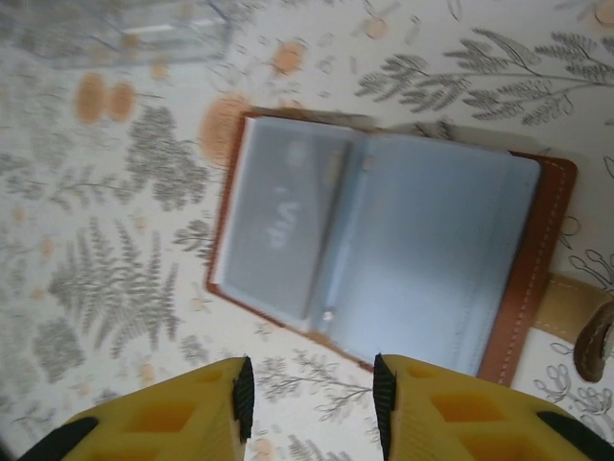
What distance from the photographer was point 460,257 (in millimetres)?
145

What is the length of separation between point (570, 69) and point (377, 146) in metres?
0.075

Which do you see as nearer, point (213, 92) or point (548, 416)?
point (548, 416)

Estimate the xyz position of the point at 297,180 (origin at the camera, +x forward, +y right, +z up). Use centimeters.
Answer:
(18.0, -0.6, 2.4)

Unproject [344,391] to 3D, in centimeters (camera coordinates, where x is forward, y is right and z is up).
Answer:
(17.7, 1.7, -7.7)

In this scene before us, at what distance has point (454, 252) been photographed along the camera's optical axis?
5.73 inches

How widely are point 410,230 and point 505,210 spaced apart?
36 millimetres

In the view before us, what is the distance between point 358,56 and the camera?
0.581 ft

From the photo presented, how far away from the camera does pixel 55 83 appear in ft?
1.027

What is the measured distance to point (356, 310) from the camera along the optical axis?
165 millimetres

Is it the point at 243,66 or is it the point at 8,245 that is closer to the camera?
the point at 243,66

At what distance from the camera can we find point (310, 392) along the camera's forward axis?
0.612 ft

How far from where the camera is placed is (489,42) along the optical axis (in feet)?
0.489

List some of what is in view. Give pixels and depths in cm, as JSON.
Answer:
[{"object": "grey credit card", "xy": [278, 226], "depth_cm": 18.4}]

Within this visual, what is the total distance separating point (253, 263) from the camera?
0.628ft

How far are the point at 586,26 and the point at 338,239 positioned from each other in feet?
0.400

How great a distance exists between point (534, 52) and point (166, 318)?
0.238 meters

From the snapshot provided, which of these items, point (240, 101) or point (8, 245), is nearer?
point (240, 101)
